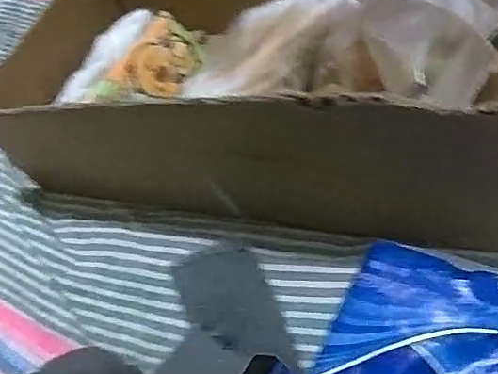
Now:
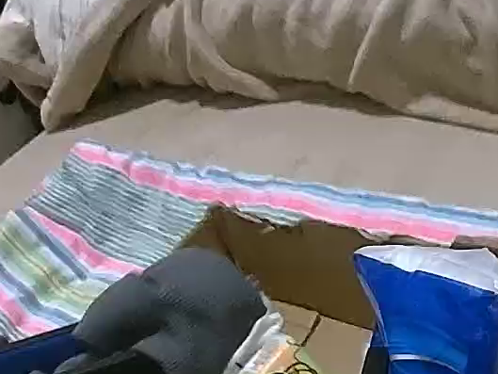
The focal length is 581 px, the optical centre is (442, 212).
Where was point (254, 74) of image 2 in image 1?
out of view
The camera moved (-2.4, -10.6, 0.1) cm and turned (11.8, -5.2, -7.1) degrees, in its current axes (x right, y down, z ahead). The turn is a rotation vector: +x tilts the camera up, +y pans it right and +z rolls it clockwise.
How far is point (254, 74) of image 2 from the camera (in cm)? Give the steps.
Same point in image 1: out of view, so can't triangulate
Depth by eye ≈ 56.9 cm
